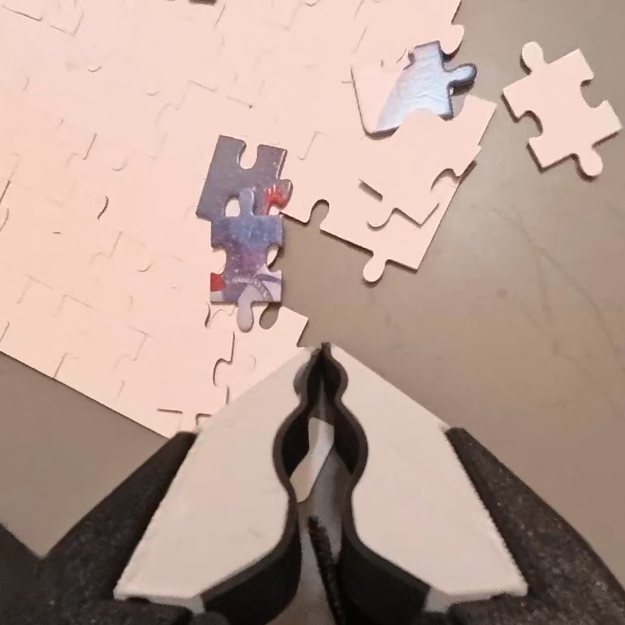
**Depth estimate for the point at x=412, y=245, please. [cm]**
Estimated at 15.8 cm.

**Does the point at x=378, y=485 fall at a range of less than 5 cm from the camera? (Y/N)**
N

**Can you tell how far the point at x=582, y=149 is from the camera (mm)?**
Estimated at 154 mm.

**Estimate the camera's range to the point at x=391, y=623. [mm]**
Roughly 63 mm from the viewpoint.

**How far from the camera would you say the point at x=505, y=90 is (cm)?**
16.4 cm, roughly.

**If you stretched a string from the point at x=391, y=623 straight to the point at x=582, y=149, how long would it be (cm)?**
Approximately 15.9 cm.

